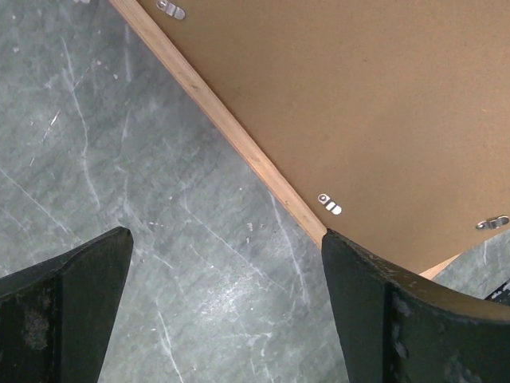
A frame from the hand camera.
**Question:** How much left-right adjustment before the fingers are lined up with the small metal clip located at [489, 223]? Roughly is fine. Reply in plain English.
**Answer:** I'd say 206 millimetres right.

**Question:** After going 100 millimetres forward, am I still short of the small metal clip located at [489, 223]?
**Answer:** No.

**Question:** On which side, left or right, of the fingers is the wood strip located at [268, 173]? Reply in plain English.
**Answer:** My answer: right.

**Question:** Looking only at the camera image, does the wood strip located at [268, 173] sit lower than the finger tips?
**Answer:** No.

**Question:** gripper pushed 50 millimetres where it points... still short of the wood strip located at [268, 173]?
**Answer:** Yes.

